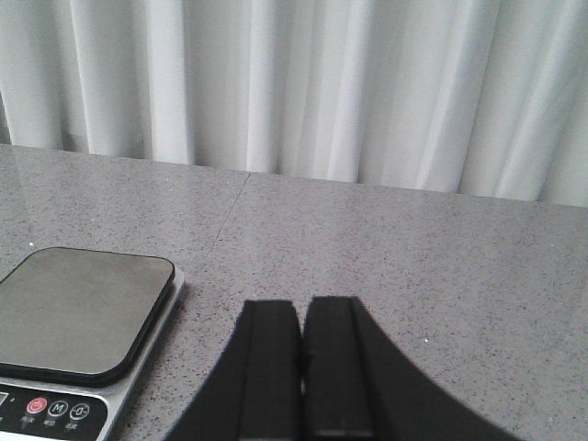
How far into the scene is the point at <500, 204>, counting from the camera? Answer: Around 0.672 m.
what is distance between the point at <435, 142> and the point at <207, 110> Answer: Just about 0.350 m.
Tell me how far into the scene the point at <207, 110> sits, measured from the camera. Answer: Approximately 0.707 m.
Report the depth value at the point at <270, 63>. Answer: It's roughly 0.643 m from the lens.
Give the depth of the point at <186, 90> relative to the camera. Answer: Somewhere near 0.669 m.
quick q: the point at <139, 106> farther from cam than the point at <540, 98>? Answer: Yes
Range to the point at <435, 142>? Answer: 0.672 m or so.
